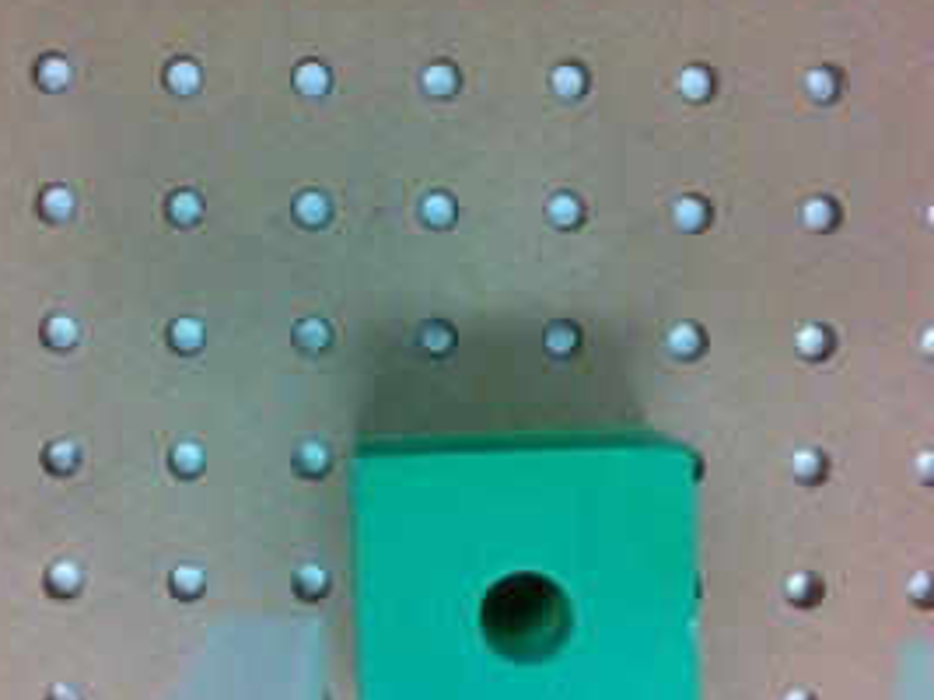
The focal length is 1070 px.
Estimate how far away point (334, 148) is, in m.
0.213
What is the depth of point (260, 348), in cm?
21.6
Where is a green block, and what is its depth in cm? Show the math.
Location: (526, 558)
Edge pixels: (362, 613), (694, 600)
Span in pixels = sqrt((694 - 362)**2 + (613 - 600)**2) = 332 px
True span ~ 5.8 cm
Depth = focal length * true span / span in pixels = 1070 * 5.8 / 332 = 18.7 cm
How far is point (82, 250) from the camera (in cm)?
21.4
